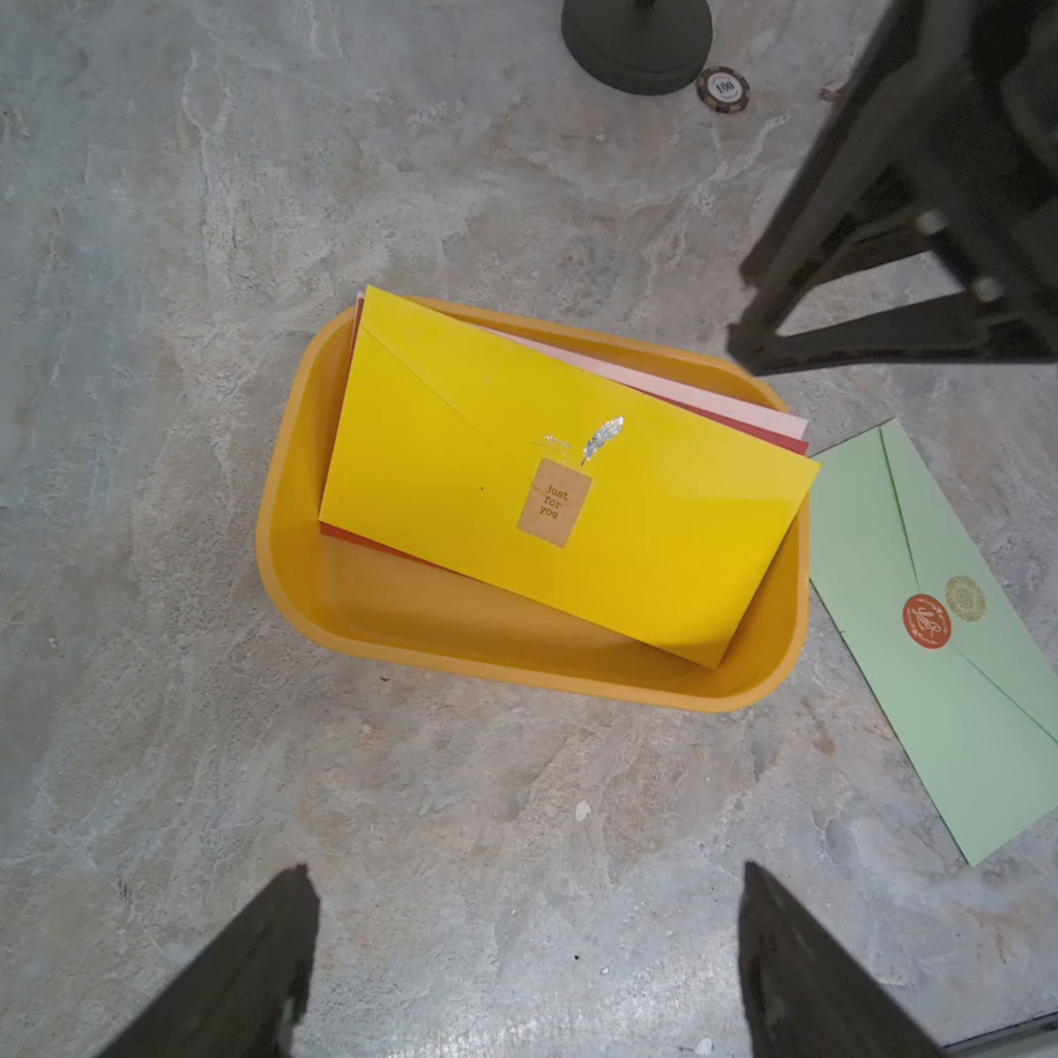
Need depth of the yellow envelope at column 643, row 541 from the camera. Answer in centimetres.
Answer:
28.0 cm
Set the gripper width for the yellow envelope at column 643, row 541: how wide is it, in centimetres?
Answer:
10.4 cm
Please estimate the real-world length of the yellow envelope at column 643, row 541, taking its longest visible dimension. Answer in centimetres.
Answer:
20.9 cm
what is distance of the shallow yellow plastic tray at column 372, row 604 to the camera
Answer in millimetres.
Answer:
304 mm
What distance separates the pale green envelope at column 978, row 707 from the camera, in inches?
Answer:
13.0 in
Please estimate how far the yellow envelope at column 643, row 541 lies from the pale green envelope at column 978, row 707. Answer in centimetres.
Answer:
22.0 cm
